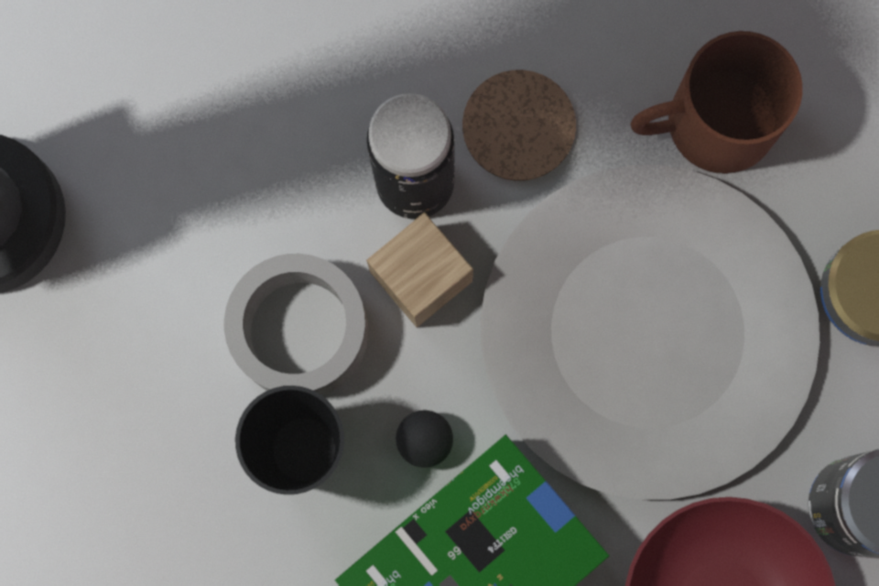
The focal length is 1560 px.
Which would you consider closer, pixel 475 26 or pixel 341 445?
pixel 341 445

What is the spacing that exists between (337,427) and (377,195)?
0.210 metres

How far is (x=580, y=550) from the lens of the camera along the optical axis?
1.099 meters

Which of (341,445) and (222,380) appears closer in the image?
(341,445)

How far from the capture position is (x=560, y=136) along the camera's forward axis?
3.973 ft

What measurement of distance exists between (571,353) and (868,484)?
0.242m

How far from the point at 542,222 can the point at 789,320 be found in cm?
20.0

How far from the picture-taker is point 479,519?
3.621 ft

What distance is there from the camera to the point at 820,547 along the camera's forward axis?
116.2 cm

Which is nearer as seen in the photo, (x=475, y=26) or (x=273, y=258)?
(x=273, y=258)

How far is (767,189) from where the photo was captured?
120.7 centimetres

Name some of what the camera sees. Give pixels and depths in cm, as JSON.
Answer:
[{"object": "ball", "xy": [424, 439], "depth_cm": 113.5}]

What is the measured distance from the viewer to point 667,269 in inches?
46.97

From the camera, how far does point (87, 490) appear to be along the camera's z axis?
1174mm

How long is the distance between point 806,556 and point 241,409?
0.431 meters

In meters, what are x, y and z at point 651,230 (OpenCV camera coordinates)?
(0.162, -0.048, 1.197)

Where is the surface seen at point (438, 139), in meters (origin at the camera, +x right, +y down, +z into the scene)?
(-0.001, -0.104, 1.064)

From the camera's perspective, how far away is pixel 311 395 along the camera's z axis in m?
1.078
